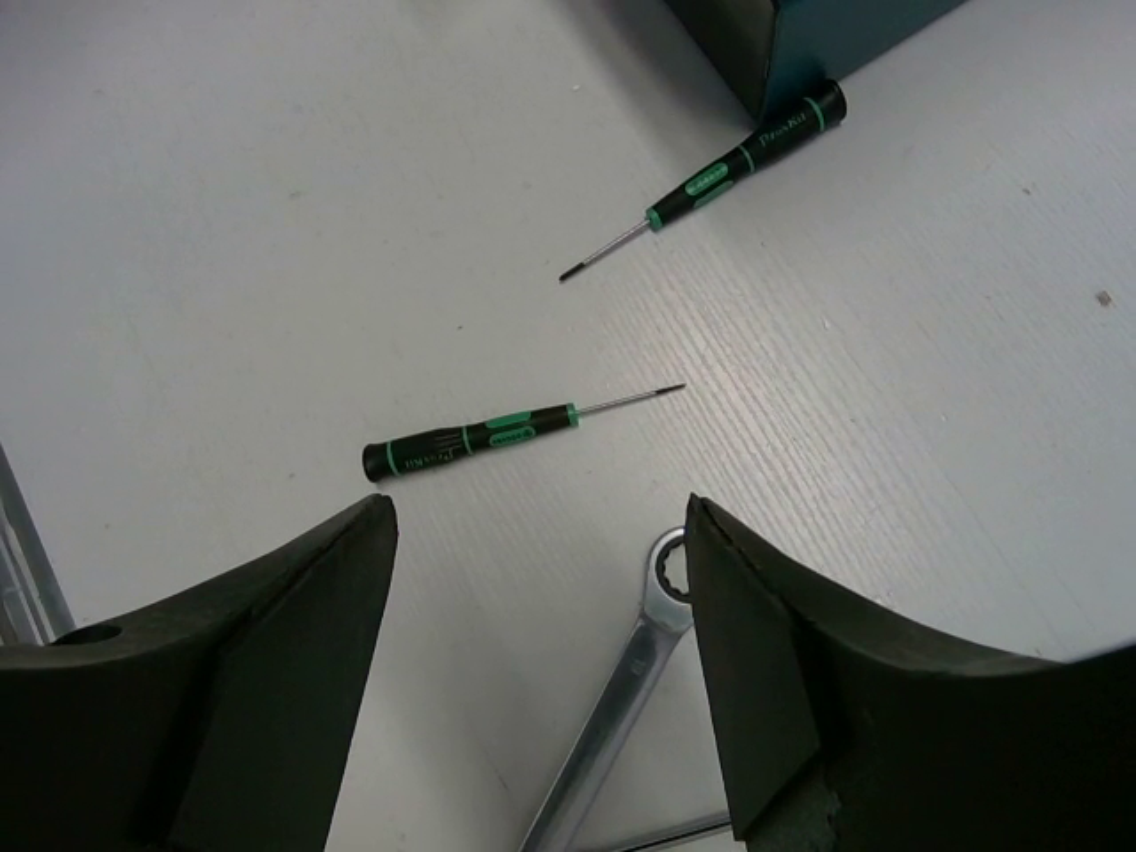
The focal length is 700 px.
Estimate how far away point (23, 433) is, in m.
0.362
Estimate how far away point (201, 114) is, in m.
0.373
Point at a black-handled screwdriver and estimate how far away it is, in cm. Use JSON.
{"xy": [822, 110], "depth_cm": 30.5}
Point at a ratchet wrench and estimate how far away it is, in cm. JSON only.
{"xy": [664, 620], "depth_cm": 29.4}
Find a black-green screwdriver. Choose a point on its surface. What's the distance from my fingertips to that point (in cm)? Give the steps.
Where the fingertips would meet: pixel (539, 514), depth ≈ 14.9 cm
Black-green screwdriver: pixel (423, 451), depth ≈ 31.4 cm
Forward = object depth - fingertip depth = 31.4 - 14.9 = 16.5 cm
Right of the fingertips ≈ -5.9 cm
Down from the fingertips ≈ -1.0 cm
Total distance = √(forward² + right² + down²) = √(16.5² + (-5.9)² + (-1.0)²) = 17.6 cm
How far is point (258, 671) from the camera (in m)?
0.085
